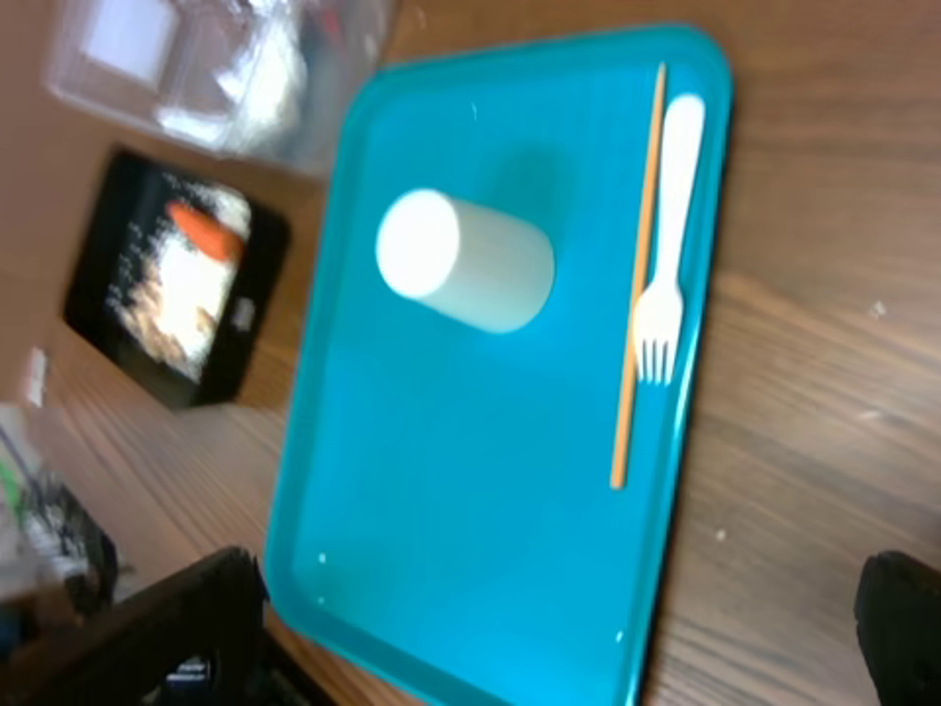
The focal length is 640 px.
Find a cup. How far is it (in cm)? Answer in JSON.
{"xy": [467, 261], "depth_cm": 33.1}
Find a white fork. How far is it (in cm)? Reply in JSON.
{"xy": [657, 310], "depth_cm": 34.8}
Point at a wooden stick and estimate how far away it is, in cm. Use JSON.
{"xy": [657, 100], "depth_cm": 36.7}
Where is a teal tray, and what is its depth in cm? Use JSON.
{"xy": [461, 557], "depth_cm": 40.0}
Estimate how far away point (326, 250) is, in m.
0.484
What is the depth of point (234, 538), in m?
0.518
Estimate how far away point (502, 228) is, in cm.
35.9
